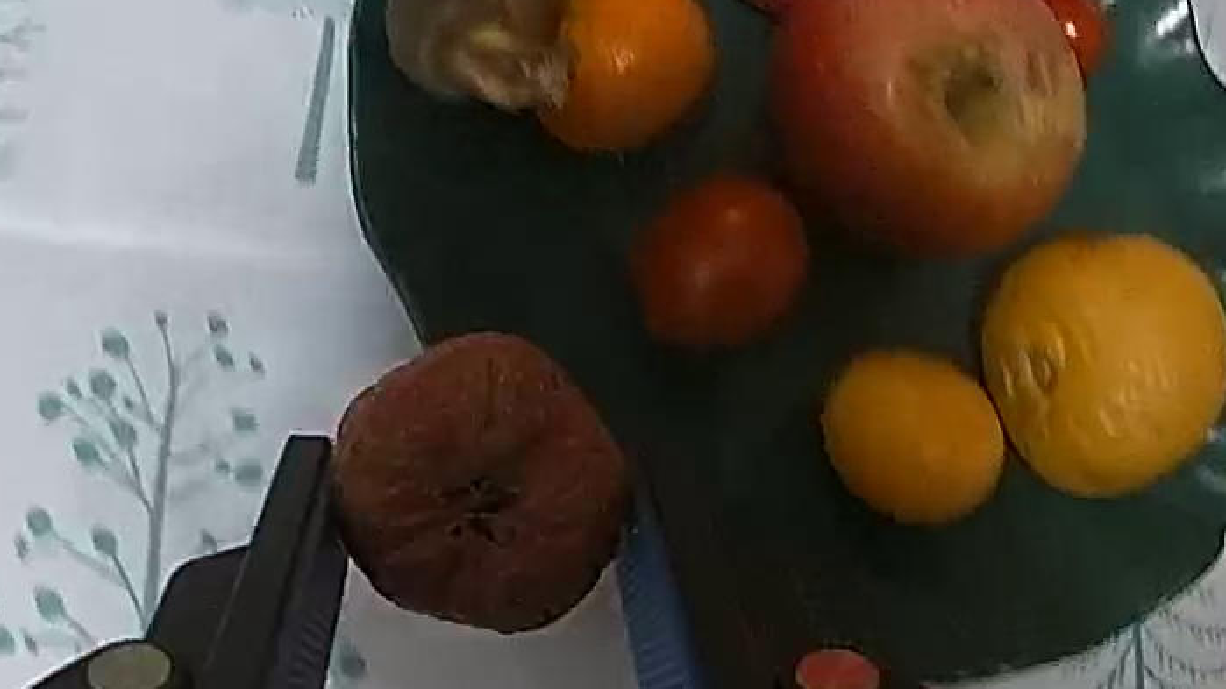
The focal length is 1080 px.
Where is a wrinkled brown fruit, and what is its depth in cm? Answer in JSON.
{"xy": [479, 481], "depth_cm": 10.4}
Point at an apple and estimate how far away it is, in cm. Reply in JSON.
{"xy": [930, 120], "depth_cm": 18.3}
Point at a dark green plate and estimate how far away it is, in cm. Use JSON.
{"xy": [1172, 556], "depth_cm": 18.1}
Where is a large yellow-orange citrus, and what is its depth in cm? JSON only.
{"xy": [1105, 362], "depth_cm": 17.7}
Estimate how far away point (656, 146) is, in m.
0.231
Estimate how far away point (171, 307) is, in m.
0.205
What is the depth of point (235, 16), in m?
0.240
